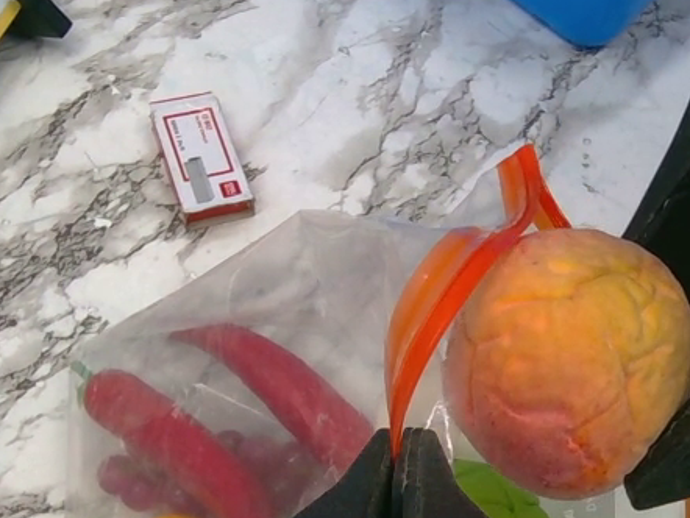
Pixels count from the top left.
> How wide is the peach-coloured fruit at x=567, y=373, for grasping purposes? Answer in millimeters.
Approximately 53 millimeters.
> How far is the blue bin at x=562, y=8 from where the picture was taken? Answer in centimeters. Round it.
It's 44 centimeters away.
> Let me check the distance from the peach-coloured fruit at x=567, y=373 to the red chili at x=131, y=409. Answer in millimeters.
Approximately 239 millimeters.
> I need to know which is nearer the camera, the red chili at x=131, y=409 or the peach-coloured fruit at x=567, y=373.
Looks like the peach-coloured fruit.
